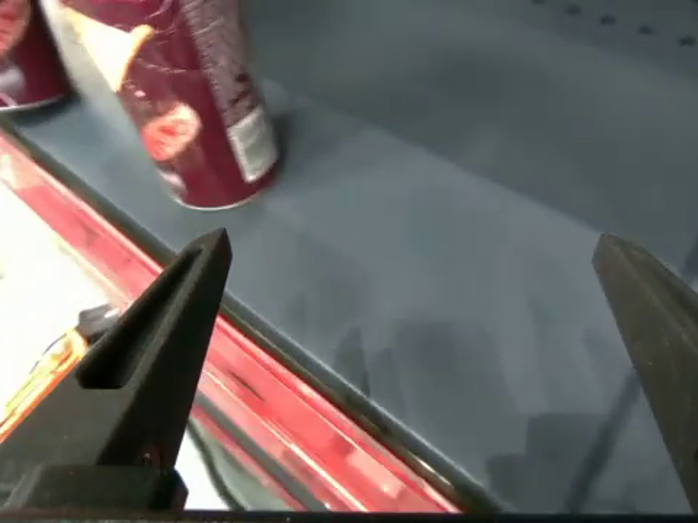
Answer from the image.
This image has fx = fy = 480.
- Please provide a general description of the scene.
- Two dark jaws of a gripper extend over a grey shelf-like surface edged with a red strip. Two maroon cylindrical containers stand towards the upper left, one of them only partly in view. Beyond the red edge, at the lower left, there is a bright area with an orange object.
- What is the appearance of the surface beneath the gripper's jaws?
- It is a smooth, dark grey, shelf-like surface with a red strip along its edge.
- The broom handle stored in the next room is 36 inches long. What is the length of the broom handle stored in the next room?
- The broom handle is 36 inches long.
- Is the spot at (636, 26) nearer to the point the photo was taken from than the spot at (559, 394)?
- no
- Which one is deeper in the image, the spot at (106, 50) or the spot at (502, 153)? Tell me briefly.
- The spot at (502, 153) is the farther one.
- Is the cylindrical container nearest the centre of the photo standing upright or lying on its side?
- The container is standing upright.
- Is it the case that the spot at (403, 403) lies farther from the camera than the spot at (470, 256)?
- no
